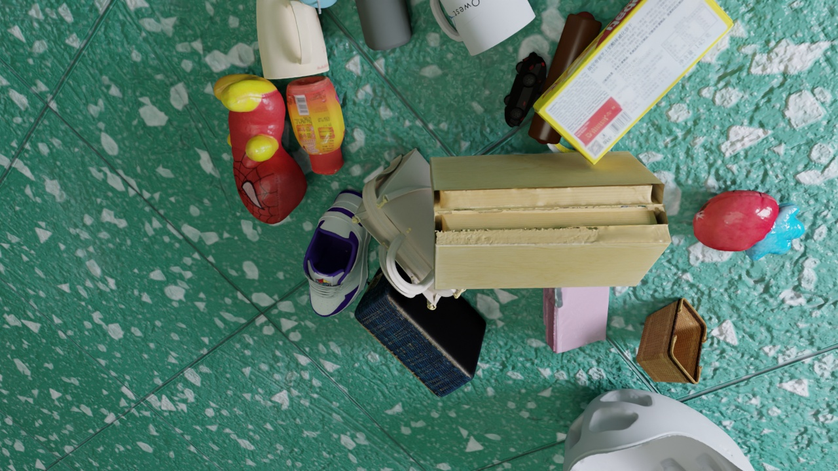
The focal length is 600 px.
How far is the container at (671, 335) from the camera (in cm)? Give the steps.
Edges: (679, 298), (679, 382)
Physical span ≈ 11.6 cm
Span in pixels = 382 - 298 = 84 px
Distance = focal length × physical span / span in pixels = 600 × 11.6 / 84 = 82.9 cm
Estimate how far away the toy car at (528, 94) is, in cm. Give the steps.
Edges: (537, 54), (511, 126)
Physical span ≈ 9.4 cm
Span in pixels = √((537 - 511)² + (126 - 54)²) = 77 px
Distance = focal length × physical span / span in pixels = 600 × 9.4 / 77 = 73.2 cm
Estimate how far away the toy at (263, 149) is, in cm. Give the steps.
Edges: (238, 74), (280, 222)
Physical span ≈ 21.8 cm
Span in pixels = √((280 - 238)² + (222 - 74)²) = 154 px
Distance = focal length × physical span / span in pixels = 600 × 21.8 / 154 = 84.9 cm
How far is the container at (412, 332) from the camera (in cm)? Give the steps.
Edges: (374, 275), (475, 371)
Physical span ≈ 20.9 cm
Span in pixels = √((475 - 374)² + (371 - 275)²) = 139 px
Distance = focal length × physical span / span in pixels = 600 × 20.9 / 139 = 90.2 cm
